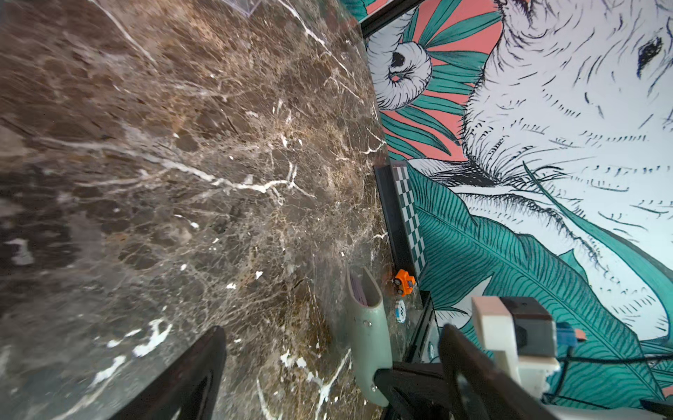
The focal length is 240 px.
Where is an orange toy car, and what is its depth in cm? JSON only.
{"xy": [404, 282], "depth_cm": 47.0}
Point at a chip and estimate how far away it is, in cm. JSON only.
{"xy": [400, 309], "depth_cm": 46.2}
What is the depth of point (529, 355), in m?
0.17
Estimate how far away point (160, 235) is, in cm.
15.8
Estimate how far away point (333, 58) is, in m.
0.44
